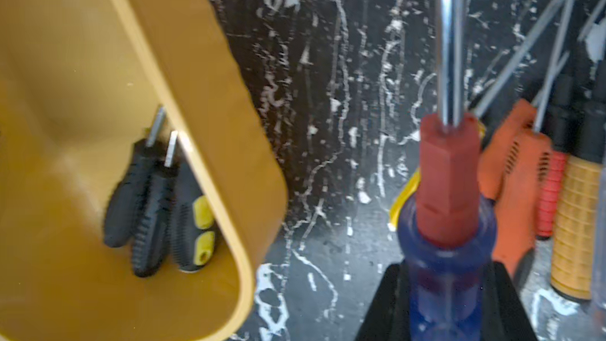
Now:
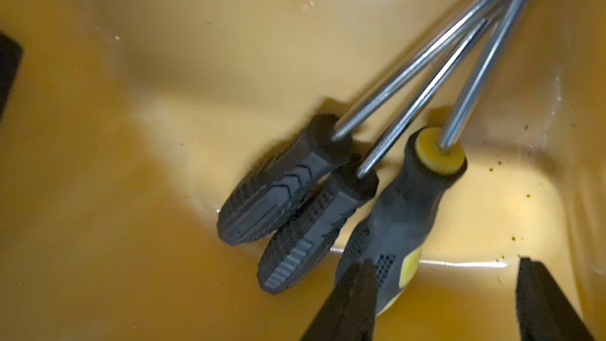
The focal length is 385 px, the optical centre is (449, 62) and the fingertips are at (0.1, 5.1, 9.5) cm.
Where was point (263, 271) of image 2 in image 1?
[131, 256]
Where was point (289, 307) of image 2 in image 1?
[157, 288]
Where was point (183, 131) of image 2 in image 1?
[78, 168]
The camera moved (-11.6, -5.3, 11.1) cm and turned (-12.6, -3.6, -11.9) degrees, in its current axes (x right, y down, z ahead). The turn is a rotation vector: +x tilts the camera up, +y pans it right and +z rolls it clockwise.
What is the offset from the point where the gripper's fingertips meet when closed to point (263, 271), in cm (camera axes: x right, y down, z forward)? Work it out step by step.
In image 1: (131, 256)
Lens distortion: small
Corrected for the turn = (131, 256) rotated by (12.6, 3.6, 11.9) degrees = (166, 95)
Disparity in y = 95 - 271 = -176 px
Pixels from centre = 95 - 62 = 33 px
Depth = (focal length * move down - pixels from centre * move ahead) / disparity = (385 * (-5.3) - 33 * 11.1) / (-176) = (-2040.5 - 366.3) / (-176) = -2406.8 / (-176) = 13.7 cm
Right of the camera ~ -6.6 cm
Down from the camera ~ 6.9 cm
Offset = (right, down, depth) - fingertips = (-6.6, 6.9, 13.7) - (0.1, 5.1, 9.5) = (-6.7, 1.8, 4.2) cm
Would the fingertips close on that exact spot? no
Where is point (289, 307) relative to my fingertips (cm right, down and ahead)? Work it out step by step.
In image 1: (157, 288)
Lens distortion: small
Corrected for the turn = (157, 288) rotated by (12.6, 3.6, 11.9) degrees = (187, 127)
Disparity in y = 127 - 307 = -180 px
Pixels from centre = 127 - 62 = 65 px
Depth = (focal length * move down - pixels from centre * move ahead) / disparity = (385 * (-5.3) - 65 * 11.1) / (-180) = (-2040.5 - 721.5) / (-180) = -2762 / (-180) = 15.3 cm
Right of the camera ~ -6.3 cm
Down from the camera ~ 9.1 cm
Offset = (right, down, depth) - fingertips = (-6.3, 9.1, 15.3) - (0.1, 5.1, 9.5) = (-6.4, 4.0, 5.8) cm
Would the fingertips close on that exact spot? no
